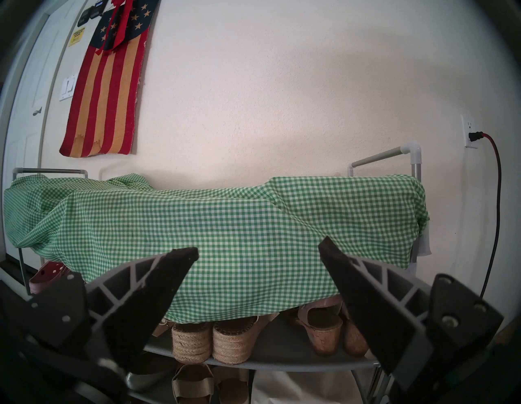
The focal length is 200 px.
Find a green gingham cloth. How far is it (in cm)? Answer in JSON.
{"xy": [257, 236], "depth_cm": 22.9}
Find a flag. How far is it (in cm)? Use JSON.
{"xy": [100, 125], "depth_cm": 63.8}
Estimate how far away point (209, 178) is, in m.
0.598
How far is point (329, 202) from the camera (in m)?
0.234
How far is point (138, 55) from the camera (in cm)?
61.7
